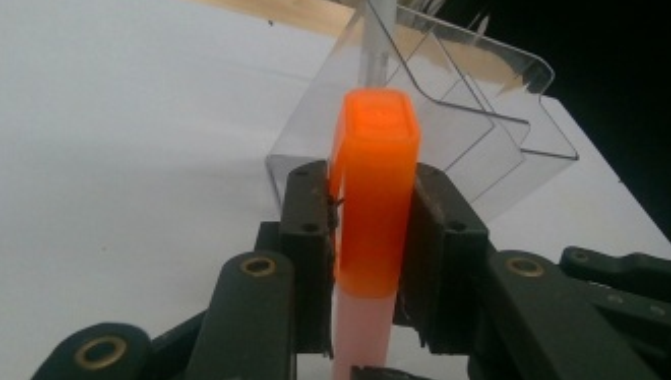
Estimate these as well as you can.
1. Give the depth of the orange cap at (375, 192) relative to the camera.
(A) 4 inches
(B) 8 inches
A
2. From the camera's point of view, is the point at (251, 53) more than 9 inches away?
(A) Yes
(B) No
A
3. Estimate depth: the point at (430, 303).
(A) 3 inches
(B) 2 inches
A
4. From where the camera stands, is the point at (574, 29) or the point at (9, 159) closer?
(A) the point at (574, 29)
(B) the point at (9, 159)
B
